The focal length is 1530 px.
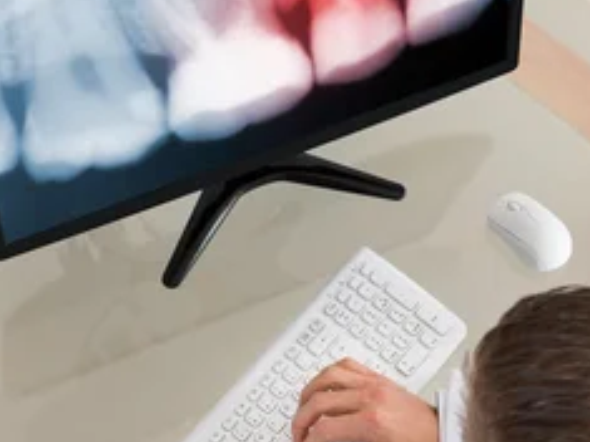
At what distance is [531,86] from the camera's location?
1783 mm

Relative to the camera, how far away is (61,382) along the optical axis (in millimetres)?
1569

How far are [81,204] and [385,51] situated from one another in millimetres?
336

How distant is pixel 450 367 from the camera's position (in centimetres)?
157

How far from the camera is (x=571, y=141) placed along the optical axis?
1.71 m

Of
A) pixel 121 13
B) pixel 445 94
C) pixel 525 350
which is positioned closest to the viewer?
pixel 525 350

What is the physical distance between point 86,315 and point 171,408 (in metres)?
0.14

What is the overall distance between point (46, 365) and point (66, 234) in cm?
15

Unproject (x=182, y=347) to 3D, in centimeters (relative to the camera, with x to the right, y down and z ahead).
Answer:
(-12, 13, 159)

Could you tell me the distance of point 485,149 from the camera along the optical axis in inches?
67.4

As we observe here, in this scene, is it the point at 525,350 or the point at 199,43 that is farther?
the point at 199,43

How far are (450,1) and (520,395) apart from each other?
1.88 ft

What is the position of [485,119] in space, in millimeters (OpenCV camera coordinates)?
(216, -115, 1727)

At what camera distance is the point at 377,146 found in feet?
5.61

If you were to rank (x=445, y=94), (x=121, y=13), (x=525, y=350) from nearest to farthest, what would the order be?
1. (x=525, y=350)
2. (x=121, y=13)
3. (x=445, y=94)

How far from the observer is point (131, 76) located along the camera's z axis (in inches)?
55.9

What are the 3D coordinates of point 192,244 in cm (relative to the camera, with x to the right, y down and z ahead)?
(-11, 3, 162)

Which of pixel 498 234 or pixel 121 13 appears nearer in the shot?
pixel 121 13

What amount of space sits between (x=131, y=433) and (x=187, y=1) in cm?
44

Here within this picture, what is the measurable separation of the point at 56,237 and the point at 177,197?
128 millimetres

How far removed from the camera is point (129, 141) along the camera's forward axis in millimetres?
1475

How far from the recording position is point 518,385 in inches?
41.9
